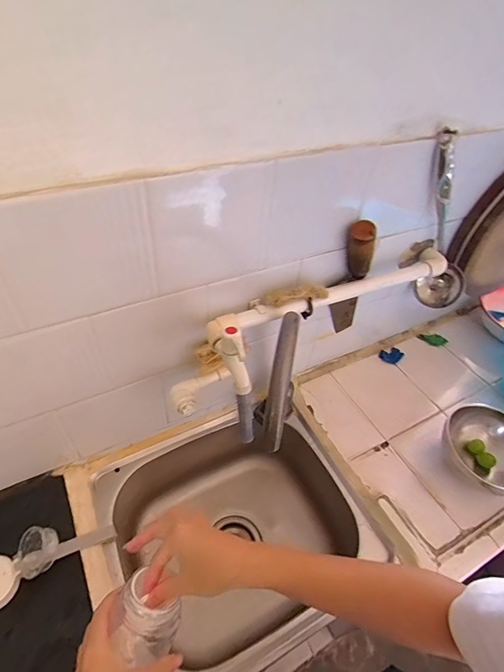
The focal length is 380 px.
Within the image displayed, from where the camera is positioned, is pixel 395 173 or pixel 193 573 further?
pixel 395 173

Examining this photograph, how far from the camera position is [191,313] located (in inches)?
21.30

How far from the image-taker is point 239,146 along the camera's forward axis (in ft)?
1.338

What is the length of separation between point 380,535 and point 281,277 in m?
0.443

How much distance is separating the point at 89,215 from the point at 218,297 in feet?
0.676

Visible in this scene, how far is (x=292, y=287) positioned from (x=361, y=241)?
123 millimetres

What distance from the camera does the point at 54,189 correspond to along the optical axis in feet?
1.160

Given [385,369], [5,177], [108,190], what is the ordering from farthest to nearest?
[385,369] > [108,190] > [5,177]

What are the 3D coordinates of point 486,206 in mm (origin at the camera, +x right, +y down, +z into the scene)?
(418, -231, 682)

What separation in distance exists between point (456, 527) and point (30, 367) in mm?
685

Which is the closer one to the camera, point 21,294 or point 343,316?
point 21,294

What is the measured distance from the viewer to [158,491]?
796 millimetres

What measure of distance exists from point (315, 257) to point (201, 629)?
644 mm

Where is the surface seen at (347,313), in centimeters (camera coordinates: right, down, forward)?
(17.7, -4.1, 71.1)

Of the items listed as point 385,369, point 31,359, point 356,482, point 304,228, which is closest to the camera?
point 31,359

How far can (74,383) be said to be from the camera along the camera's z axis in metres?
0.538

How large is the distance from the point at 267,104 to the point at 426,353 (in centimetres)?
69.2

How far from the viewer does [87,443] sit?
2.264ft

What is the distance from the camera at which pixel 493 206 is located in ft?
2.149

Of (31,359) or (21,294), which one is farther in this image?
(31,359)

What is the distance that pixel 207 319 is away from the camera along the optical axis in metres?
0.559

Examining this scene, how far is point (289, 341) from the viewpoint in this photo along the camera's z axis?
45.4cm

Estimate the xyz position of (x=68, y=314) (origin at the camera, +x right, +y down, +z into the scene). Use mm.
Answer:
(-213, -25, 444)
